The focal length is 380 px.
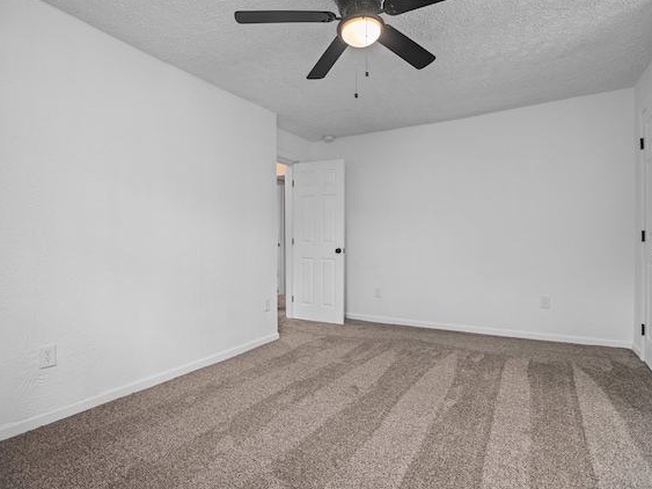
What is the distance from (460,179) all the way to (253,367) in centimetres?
301

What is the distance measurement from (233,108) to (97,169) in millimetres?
1464

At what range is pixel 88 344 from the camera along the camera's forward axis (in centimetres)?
232

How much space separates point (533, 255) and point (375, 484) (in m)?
3.18

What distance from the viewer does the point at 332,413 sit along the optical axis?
2259 millimetres

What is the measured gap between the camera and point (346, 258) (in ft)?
16.6

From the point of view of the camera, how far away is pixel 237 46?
104 inches

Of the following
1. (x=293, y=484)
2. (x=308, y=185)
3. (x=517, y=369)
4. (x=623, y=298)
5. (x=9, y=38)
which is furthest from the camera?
(x=308, y=185)

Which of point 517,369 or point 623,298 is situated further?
point 623,298

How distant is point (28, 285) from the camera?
2040 millimetres

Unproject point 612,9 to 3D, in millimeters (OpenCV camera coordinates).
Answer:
(1686, -1385, 2277)

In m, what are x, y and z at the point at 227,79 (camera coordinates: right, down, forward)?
(-0.83, -1.38, 3.15)

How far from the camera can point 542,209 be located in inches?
154

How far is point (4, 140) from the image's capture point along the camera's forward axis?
1949 mm

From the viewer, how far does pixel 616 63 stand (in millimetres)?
2987

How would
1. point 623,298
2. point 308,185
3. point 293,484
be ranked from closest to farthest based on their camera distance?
point 293,484 → point 623,298 → point 308,185

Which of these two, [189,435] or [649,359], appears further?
[649,359]

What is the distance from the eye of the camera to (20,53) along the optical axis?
6.61 feet

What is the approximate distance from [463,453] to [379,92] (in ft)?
9.61

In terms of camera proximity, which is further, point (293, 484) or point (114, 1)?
point (114, 1)

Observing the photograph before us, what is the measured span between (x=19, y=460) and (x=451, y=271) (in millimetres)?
3964

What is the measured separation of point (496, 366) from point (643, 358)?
50.0 inches

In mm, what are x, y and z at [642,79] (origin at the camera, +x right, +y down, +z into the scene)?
(2653, -1387, 3247)
